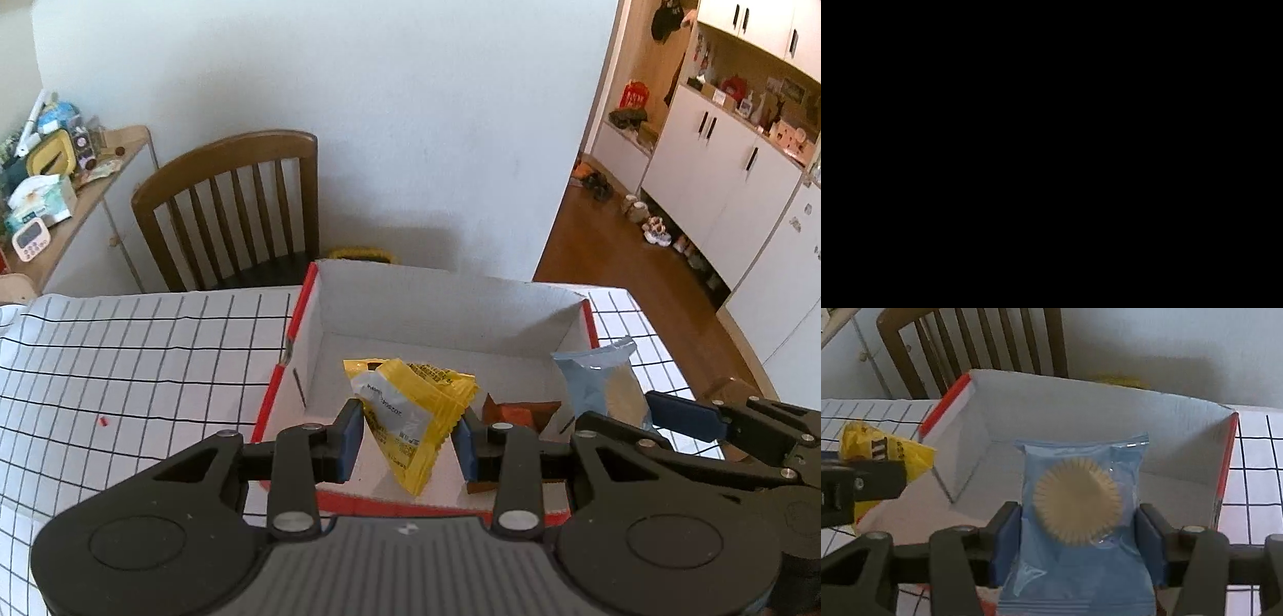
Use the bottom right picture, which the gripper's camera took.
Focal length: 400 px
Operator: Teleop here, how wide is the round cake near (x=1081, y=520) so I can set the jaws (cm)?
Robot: roughly 2.8 centimeters
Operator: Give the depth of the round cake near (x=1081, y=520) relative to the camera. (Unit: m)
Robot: roughly 0.127 meters
